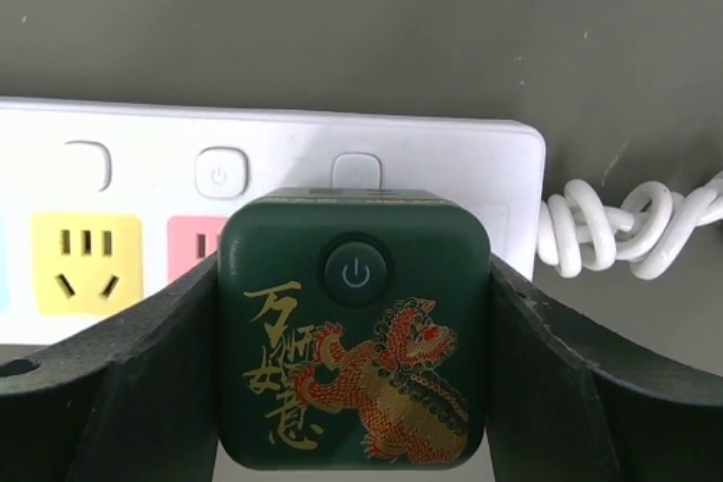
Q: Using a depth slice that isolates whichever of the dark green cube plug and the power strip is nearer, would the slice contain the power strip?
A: no
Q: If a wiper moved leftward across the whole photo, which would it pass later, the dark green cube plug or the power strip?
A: the power strip
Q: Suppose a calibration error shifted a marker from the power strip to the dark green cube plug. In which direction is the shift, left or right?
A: right
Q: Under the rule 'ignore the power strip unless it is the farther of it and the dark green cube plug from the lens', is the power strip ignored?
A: no
